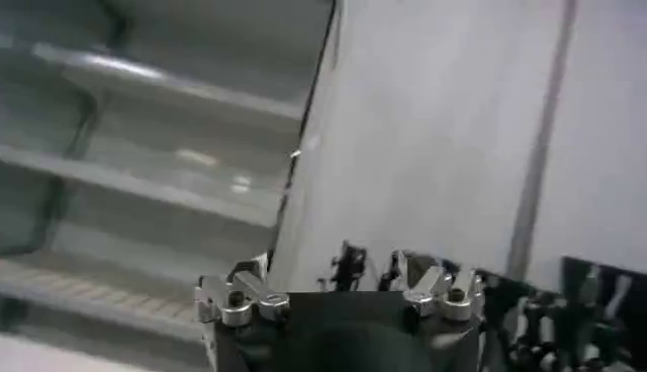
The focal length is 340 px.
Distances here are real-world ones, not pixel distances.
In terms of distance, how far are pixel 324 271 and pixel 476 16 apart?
4.730ft

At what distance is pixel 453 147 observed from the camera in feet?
5.282

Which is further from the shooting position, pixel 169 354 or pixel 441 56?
pixel 441 56

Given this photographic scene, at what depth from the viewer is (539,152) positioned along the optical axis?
5.333ft

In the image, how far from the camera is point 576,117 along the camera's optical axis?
64.23 inches

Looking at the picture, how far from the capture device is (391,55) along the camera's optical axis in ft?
5.284

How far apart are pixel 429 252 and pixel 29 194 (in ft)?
5.319

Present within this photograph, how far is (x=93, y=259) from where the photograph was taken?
1.311 meters

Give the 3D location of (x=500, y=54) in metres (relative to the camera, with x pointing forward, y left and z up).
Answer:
(1.638, -0.856, 0.681)

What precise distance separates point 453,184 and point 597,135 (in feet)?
2.515

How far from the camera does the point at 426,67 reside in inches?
63.73

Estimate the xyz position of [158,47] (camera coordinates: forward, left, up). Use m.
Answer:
(1.445, 0.737, 0.631)

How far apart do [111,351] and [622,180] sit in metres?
2.378

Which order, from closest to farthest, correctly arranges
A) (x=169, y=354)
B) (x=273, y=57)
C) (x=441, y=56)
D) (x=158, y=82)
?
(x=158, y=82) < (x=169, y=354) < (x=273, y=57) < (x=441, y=56)

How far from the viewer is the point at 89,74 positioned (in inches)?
44.28

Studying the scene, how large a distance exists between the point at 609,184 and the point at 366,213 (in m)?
1.209

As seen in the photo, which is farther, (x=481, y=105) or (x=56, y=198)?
(x=481, y=105)

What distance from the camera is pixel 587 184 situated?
1.619m

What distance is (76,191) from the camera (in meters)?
1.343

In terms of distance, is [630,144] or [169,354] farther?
[630,144]

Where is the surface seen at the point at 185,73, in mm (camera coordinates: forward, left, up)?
(1442, 615, 515)

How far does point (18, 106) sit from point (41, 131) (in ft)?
0.399

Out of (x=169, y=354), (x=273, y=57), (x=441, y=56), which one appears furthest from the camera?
(x=441, y=56)
